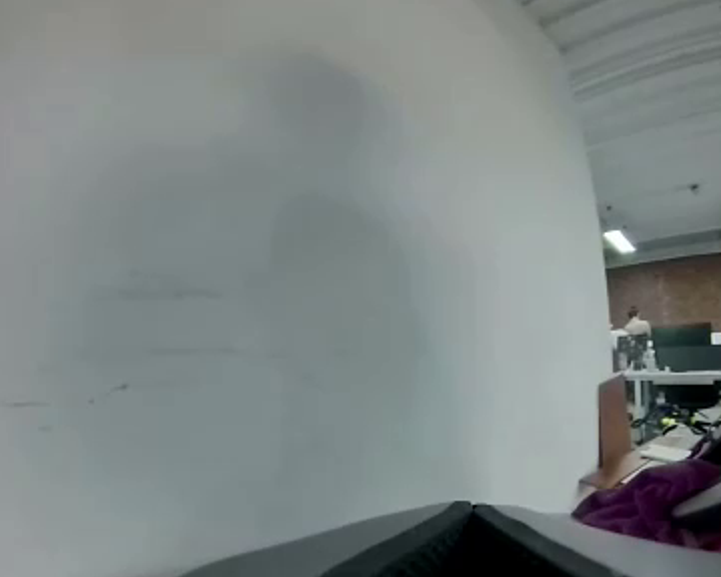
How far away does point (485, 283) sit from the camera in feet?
1.878

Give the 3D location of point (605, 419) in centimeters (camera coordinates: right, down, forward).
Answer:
(94.4, 49.7, 83.8)

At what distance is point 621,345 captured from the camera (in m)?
2.229

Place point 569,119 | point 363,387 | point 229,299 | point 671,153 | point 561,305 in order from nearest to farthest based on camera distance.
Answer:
point 229,299 < point 363,387 < point 561,305 < point 569,119 < point 671,153

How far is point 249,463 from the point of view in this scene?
0.302m

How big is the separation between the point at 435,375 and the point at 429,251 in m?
0.208

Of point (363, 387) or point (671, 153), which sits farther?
point (671, 153)

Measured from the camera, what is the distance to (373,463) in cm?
37.0

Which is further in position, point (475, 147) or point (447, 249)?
point (475, 147)

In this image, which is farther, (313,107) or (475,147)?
(475,147)

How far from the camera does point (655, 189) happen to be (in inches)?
91.13

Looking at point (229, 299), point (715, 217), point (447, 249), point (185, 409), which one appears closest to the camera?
point (185, 409)

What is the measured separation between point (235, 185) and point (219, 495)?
0.335 m

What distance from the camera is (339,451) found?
353 mm

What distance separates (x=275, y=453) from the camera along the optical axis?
1.043ft

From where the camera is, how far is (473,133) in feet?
2.123

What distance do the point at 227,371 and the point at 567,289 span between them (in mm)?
920

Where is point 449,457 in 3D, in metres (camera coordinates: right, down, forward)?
(0.136, 0.282, 0.435)

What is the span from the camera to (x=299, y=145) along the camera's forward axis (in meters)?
0.416

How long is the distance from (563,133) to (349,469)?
4.627 feet

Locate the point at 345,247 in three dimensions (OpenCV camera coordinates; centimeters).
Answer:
(-2.0, -5.5, 42.4)

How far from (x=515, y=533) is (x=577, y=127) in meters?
1.754

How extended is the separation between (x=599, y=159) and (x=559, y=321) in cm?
252.1
